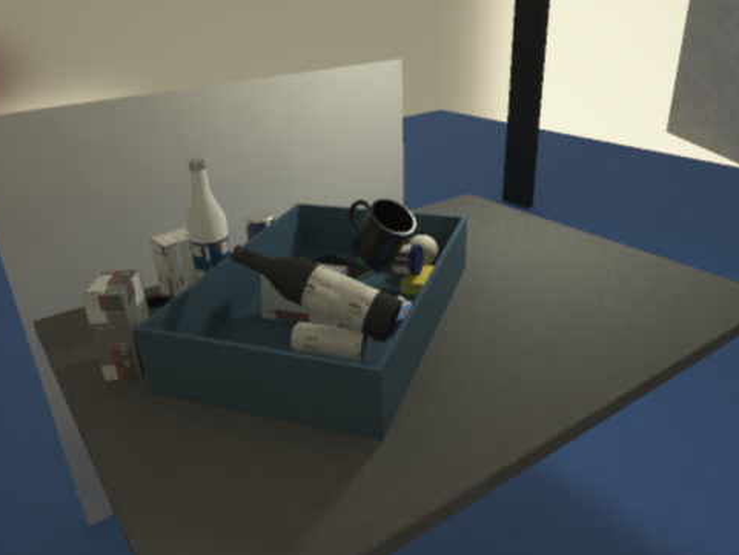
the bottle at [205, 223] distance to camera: 114.7 centimetres
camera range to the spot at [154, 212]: 162.2 centimetres
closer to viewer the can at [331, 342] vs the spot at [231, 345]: The spot at [231, 345]
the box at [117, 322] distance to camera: 97.7 centimetres
